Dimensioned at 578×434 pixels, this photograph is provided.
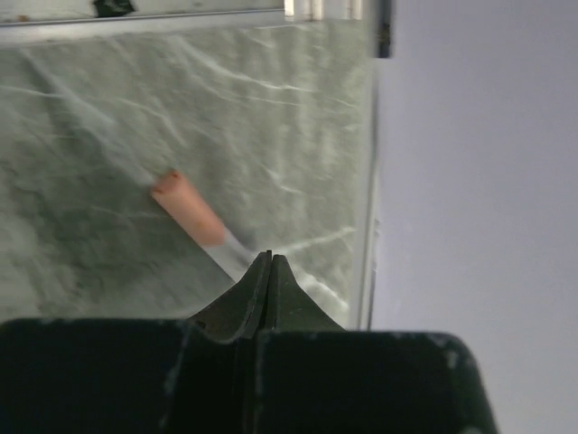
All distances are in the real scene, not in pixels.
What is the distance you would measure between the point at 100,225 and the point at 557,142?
0.188 metres

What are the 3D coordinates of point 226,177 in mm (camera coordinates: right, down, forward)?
(-25, -17, 141)

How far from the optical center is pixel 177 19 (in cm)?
10.8

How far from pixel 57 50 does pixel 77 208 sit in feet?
0.144

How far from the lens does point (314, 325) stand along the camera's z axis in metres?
0.077

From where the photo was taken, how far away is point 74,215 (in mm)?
107

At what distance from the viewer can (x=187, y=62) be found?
4.49 inches

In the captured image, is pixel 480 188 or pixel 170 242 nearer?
pixel 170 242

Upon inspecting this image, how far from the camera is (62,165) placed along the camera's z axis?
10.0 centimetres

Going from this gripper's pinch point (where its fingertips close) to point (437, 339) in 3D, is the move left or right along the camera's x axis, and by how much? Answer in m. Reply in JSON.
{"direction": "right", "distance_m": 0.020}

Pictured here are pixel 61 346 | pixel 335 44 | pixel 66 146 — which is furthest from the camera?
pixel 335 44

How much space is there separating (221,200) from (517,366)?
20.6 centimetres

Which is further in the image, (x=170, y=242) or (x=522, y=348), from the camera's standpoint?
(x=522, y=348)

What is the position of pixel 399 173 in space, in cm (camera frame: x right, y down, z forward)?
(7.1, -2.9, 22.5)

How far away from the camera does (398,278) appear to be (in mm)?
261

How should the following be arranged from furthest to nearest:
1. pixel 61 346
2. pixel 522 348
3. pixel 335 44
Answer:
pixel 522 348 → pixel 335 44 → pixel 61 346

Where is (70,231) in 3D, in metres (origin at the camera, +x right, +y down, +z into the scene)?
(-0.067, 0.004, 0.108)

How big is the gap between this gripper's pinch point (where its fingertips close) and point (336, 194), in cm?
6.5

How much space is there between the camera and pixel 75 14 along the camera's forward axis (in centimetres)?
9.0

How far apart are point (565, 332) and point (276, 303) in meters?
0.179

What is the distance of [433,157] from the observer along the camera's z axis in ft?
0.664

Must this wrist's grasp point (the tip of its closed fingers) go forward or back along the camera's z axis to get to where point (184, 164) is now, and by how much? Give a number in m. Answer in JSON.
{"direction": "back", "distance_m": 0.023}

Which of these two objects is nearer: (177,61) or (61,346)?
(61,346)

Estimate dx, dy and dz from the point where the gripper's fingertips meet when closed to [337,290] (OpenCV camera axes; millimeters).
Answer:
(39, 30, 86)

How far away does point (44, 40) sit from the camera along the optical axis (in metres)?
0.088

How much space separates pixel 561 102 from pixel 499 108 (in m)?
0.024

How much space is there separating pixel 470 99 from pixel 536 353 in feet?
0.488
